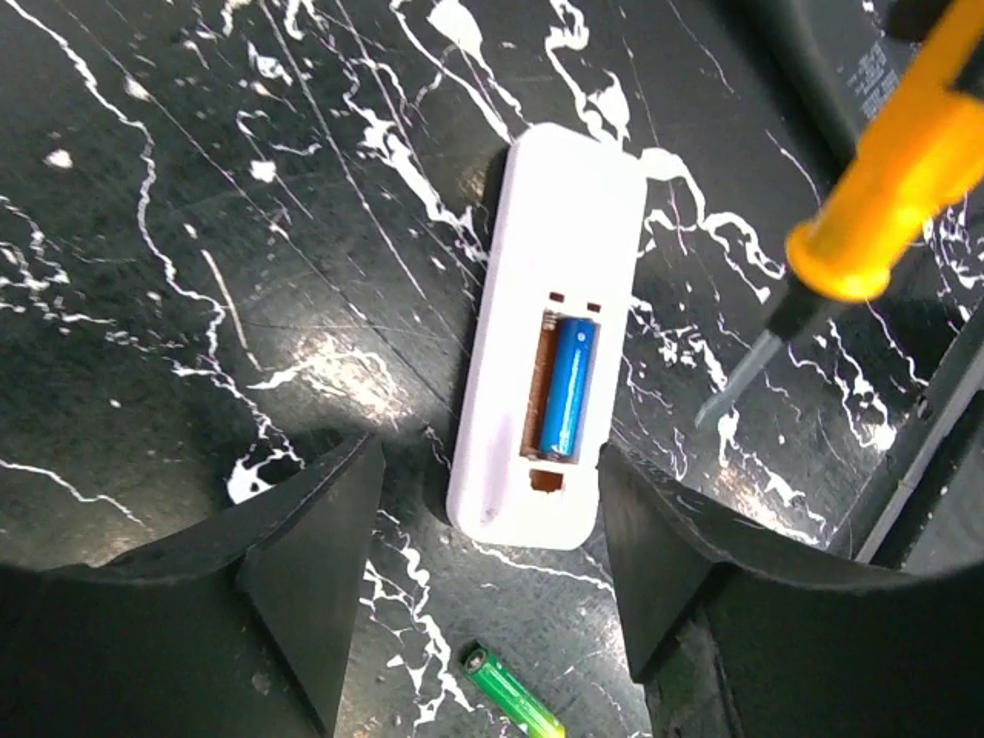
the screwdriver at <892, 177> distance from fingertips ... 9.9 centimeters.
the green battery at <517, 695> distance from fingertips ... 9.4 centimeters.
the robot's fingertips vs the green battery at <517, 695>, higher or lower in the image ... Higher.
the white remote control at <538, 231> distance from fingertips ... 7.5 centimeters.
